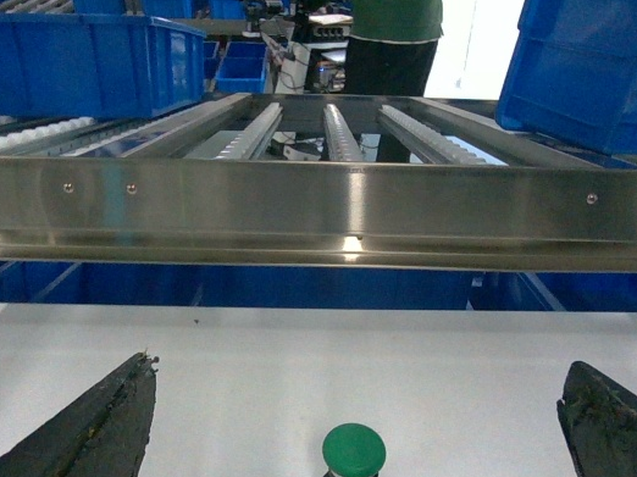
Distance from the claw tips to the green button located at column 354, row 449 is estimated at 216 millimetres.
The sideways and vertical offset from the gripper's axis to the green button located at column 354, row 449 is 14 millimetres right and 178 millimetres down.
